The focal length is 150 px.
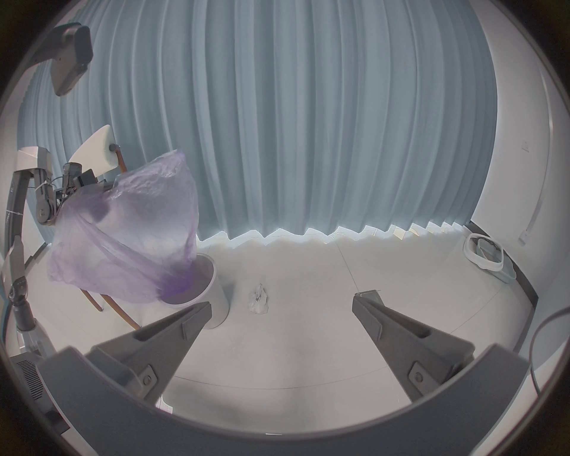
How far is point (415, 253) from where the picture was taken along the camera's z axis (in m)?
0.75

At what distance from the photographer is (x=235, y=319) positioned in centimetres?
54.3

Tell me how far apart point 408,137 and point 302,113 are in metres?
0.57

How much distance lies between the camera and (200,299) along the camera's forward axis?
37.7cm

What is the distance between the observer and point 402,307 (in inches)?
20.23

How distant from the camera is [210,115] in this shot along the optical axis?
53.2 cm

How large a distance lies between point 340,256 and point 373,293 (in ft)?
0.86

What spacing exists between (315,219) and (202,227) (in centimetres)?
68.2

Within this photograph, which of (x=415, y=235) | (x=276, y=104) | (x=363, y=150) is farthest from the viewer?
(x=415, y=235)

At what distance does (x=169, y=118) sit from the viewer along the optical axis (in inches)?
19.84

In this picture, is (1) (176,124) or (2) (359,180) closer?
(1) (176,124)

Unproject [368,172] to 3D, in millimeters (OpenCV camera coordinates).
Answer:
(453, -298, 731)

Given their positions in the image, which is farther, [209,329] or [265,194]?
[265,194]

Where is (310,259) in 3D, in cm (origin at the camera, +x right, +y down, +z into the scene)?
(14.0, 16.2, 79.0)

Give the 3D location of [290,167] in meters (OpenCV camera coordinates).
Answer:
(0.034, -0.301, 0.731)

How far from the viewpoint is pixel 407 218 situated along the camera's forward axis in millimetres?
870

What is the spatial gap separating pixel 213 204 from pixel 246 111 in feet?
1.79

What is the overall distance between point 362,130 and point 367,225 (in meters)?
0.58

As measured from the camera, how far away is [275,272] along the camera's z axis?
2.423 ft

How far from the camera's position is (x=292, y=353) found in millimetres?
436

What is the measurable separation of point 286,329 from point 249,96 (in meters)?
0.95

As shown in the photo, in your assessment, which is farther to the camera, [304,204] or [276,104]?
[304,204]

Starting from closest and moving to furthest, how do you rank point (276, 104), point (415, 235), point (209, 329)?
point (209, 329)
point (276, 104)
point (415, 235)
